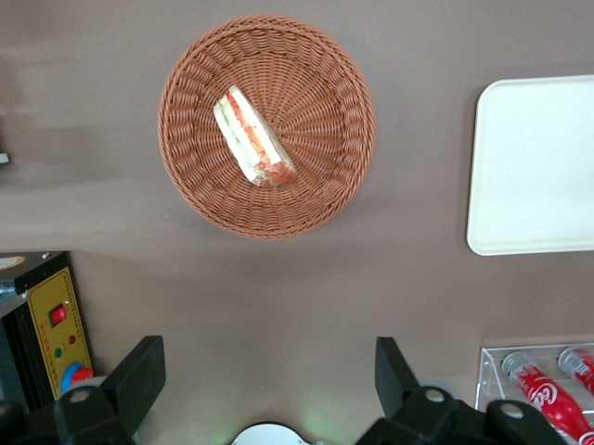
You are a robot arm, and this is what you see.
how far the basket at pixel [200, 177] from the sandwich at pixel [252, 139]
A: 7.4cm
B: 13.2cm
B
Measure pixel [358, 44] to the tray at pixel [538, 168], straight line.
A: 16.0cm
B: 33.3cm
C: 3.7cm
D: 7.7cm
B
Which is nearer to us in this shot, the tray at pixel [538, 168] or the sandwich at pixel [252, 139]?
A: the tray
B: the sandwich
B
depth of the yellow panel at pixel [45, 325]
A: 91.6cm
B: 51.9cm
B
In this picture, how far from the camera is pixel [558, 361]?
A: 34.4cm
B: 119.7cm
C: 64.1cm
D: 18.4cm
C
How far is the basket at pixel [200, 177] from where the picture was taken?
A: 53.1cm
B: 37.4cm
A
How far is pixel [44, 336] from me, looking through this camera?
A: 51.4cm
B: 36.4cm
A
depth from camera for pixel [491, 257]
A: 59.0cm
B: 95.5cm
A
